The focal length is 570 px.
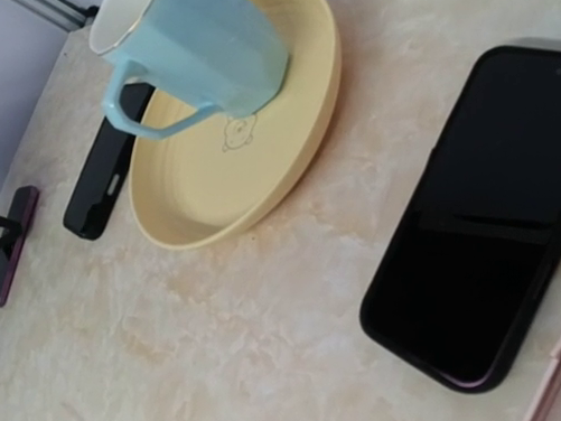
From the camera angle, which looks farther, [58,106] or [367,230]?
[58,106]

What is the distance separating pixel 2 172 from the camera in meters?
0.812

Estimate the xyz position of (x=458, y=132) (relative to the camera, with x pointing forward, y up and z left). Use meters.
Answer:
(0.255, 0.036, -0.082)

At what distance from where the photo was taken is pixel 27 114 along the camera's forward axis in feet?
2.710

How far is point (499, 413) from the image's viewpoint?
208mm

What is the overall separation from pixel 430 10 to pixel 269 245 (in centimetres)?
16.6

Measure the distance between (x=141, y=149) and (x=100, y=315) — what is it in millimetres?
138

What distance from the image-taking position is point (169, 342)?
1.220ft

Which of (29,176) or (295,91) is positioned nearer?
(295,91)

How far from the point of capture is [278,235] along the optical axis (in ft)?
1.097

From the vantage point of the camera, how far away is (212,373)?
0.332 m

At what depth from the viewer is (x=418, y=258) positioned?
249 mm

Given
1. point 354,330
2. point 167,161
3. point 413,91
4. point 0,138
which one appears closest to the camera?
point 354,330

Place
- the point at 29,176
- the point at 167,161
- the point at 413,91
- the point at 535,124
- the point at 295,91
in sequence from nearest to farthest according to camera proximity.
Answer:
1. the point at 535,124
2. the point at 413,91
3. the point at 295,91
4. the point at 167,161
5. the point at 29,176

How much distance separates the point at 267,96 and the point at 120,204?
0.628 ft

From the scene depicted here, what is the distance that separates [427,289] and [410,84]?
121mm

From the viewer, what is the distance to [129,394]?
0.385m

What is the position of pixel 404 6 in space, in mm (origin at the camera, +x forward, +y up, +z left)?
(329, 123, -74)

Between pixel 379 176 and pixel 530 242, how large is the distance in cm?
10.0

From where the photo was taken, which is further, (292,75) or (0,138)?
(0,138)

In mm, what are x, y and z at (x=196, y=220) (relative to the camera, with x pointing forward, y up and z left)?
(388, -6, 57)

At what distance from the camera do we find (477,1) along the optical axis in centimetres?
29.0

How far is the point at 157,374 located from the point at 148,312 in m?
0.050
